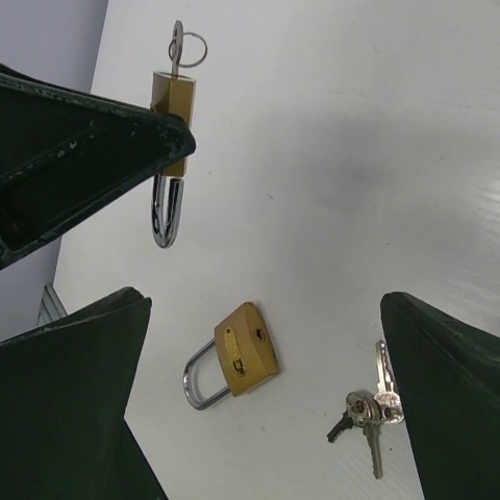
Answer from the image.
[request] Can you tell me if the brass padlock at <242, 341> is right or left of the silver key at <388, 396> in this shot?
[reply] Left
[request] are the fingers sitting to the left of the silver hook at <197, 403>? (Y/N)
[reply] N
[request] When the silver hook at <197, 403> is moved over to the silver key at <388, 396>, does it end up farther from the camera or closer to it?
[reply] Closer
